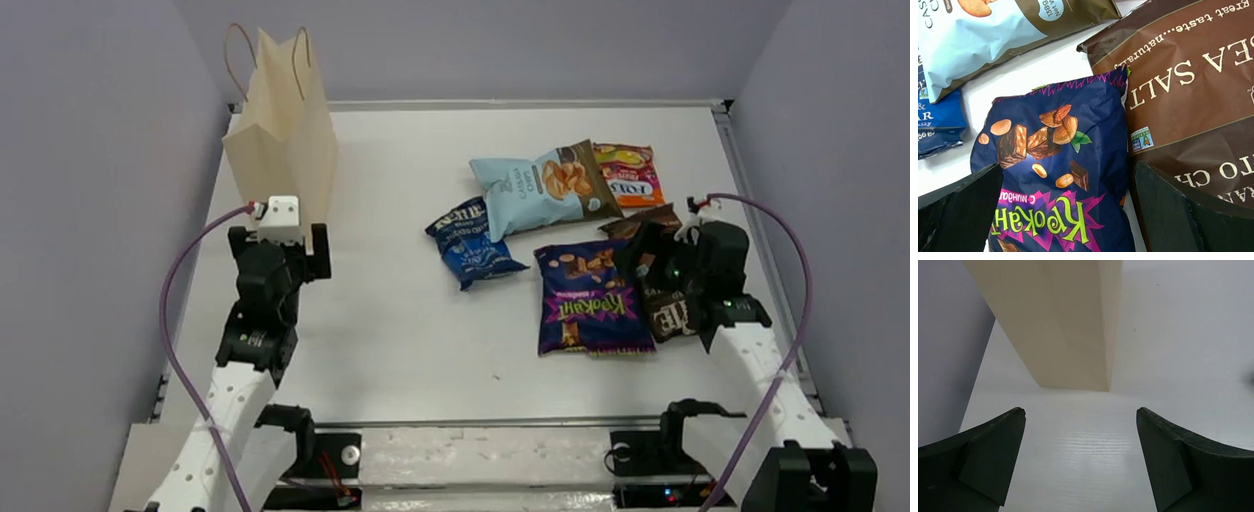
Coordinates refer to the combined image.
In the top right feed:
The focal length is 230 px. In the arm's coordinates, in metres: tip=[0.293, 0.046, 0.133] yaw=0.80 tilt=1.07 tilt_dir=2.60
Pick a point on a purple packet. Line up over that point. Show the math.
Purple packet: at (1058, 195)
Spot straight below the gripper: (1092, 168)
Offset right in the picture ≈ -0.038 m
Offset up in the picture ≈ -0.024 m
Picture right, in the arm's axes = (cos(yaw), sin(yaw)) = (cos(0.80), sin(0.80)) = (0.697, 0.717)
Picture up, in the arm's axes = (-sin(yaw), cos(yaw)) = (-0.717, 0.697)
Move = offset right * picture right + offset up * picture up = -0.038 * (0.697, 0.717) + (-0.024) * (-0.717, 0.697) = (-0.009, -0.044) m
Target = tip + move = (0.293, 0.046) + (-0.009, -0.044) = (0.284, 0.002) m
Length of the move = sqrt((-0.009)^2 + (-0.044)^2) = 0.045 m
Already lined up (within 0.02 m)? 0.045 >= 0.02, so no
